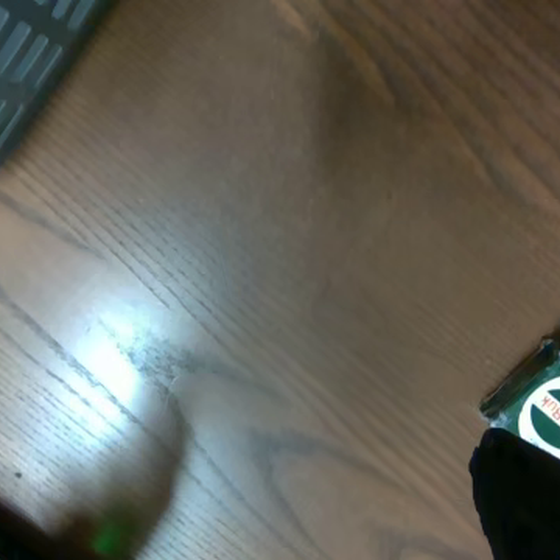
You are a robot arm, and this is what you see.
The approach depth from the fingertips to the green pack at (556, 403) is about 0.159 metres.
